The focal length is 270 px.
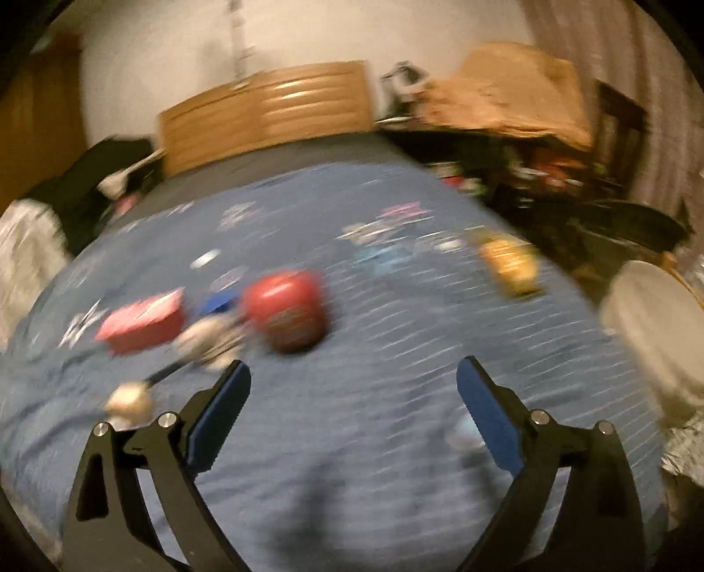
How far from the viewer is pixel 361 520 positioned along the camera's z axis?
0.397 feet

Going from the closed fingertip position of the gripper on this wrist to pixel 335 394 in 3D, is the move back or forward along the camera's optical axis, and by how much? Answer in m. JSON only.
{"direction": "forward", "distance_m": 0.075}

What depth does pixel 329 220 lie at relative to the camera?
47.9 centimetres

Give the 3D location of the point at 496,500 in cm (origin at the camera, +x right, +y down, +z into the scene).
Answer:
(9.0, 13.2, 11.4)

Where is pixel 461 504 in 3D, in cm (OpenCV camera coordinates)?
(6.6, 13.2, 11.8)

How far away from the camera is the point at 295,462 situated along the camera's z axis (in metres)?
0.161

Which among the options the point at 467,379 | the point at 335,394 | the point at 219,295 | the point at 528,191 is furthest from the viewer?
the point at 528,191

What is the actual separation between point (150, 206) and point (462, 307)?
1359mm

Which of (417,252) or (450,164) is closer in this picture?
(417,252)

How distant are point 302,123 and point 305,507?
1.833m

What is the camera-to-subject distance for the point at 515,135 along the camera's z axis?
0.955m

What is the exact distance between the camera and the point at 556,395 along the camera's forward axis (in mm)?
156

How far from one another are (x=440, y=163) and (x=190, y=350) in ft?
4.138

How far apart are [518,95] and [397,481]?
1.640 metres

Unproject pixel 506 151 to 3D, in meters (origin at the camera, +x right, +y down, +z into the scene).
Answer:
(0.767, -0.711, 1.066)

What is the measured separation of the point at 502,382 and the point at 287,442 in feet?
0.560

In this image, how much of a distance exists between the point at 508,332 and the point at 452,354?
6.4 cm

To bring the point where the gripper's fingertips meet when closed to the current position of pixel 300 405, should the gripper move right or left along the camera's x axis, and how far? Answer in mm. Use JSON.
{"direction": "left", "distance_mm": 44}

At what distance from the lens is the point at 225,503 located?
12.9 cm

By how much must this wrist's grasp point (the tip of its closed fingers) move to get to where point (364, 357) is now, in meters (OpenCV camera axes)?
(0.009, 0.022, 0.099)

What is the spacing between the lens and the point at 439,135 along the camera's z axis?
3.578 feet

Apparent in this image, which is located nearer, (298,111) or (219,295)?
(219,295)

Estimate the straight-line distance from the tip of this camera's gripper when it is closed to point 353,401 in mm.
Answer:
84

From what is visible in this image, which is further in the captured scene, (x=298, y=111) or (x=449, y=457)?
(x=298, y=111)

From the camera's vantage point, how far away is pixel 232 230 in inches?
20.69

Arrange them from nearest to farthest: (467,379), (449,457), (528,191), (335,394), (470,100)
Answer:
(467,379) → (449,457) → (335,394) → (528,191) → (470,100)

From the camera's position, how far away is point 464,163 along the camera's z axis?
1.152m
